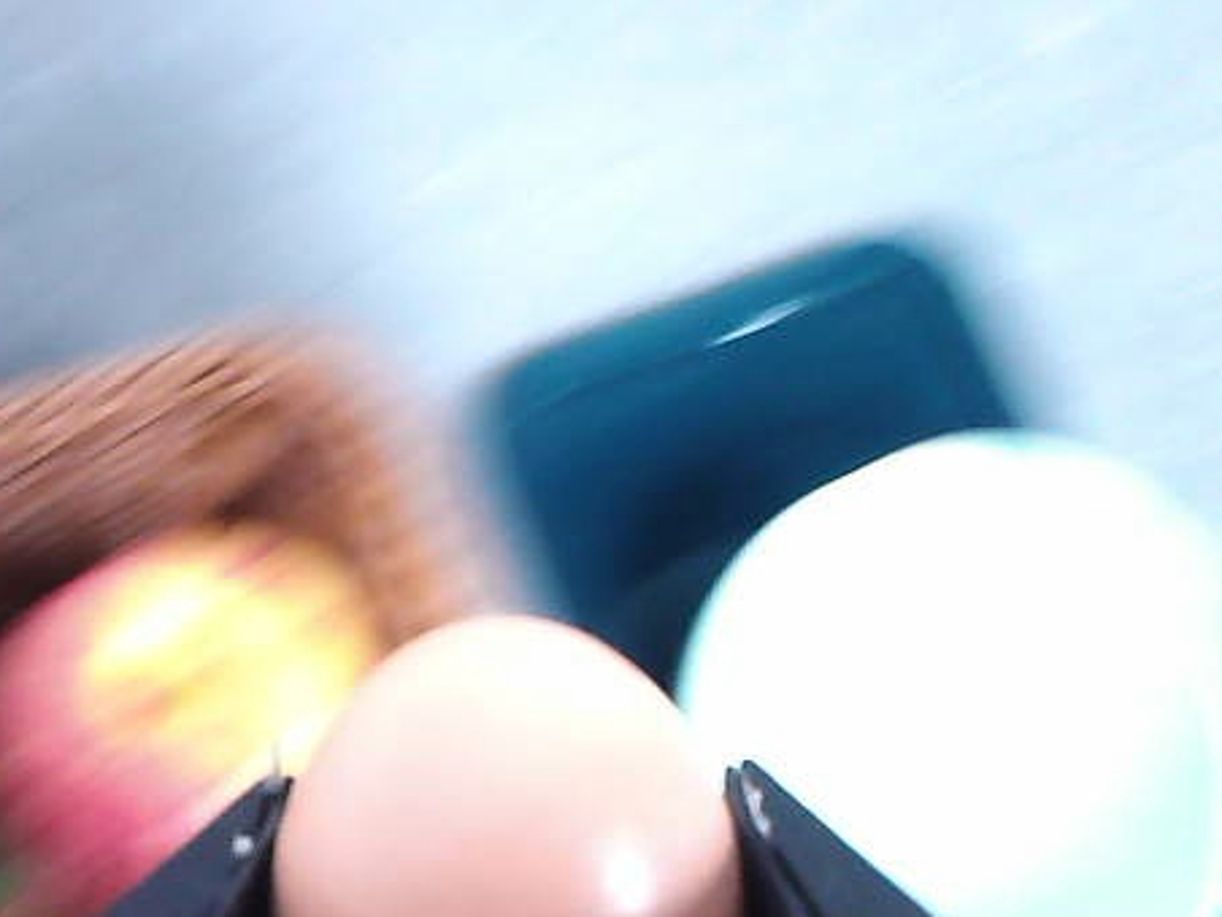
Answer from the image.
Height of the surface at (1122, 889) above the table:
3.9 centimeters
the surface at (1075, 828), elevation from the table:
2.5 centimeters
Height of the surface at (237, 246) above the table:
0.0 centimeters
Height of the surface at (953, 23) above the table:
0.0 centimeters
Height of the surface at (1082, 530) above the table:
5.3 centimeters
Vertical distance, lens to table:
31.5 centimeters
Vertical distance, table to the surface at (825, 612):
2.1 centimeters
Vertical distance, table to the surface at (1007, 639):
2.1 centimeters
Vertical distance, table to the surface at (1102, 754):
2.9 centimeters
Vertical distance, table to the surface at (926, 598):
2.0 centimeters
